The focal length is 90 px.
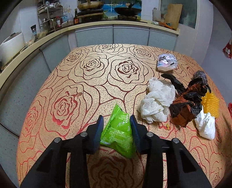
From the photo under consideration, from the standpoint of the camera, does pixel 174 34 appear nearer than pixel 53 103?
No

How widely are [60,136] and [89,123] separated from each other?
54mm

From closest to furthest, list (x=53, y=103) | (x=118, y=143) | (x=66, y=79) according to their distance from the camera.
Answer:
(x=118, y=143)
(x=53, y=103)
(x=66, y=79)

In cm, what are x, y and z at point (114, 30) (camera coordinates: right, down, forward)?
(-1.3, -61.0, 67.0)

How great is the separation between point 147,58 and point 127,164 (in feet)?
0.95

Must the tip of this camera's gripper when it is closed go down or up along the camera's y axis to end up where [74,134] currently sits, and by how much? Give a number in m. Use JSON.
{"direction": "down", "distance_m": 0.023}

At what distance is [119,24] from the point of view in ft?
2.07

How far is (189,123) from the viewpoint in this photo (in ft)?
0.39

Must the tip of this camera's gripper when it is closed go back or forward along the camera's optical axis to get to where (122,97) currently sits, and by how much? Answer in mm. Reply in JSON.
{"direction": "forward", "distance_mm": 31}

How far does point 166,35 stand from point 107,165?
1129mm

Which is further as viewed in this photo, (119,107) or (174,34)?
(174,34)

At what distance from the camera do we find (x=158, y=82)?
5.99 inches

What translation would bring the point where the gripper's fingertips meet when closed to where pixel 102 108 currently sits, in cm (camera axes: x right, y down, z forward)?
(-2.2, -1.5, 1.6)

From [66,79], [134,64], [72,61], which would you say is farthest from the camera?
[72,61]

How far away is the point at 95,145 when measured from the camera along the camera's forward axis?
70 millimetres

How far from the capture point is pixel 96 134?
0.274 ft

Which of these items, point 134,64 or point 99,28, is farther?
point 99,28

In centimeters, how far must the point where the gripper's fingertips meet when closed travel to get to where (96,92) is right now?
6.7

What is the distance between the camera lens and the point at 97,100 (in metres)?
0.16

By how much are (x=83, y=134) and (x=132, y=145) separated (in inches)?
2.38

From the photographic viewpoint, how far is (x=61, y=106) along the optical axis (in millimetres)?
147

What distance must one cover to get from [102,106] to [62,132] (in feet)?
0.27

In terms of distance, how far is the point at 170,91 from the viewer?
133 millimetres

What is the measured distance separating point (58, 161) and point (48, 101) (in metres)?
0.16

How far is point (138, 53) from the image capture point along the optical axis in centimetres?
28.7

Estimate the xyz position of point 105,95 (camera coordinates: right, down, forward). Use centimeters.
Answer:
(-1.9, 0.0, 16.4)

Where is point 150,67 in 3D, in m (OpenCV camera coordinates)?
(0.096, -0.078, 0.227)
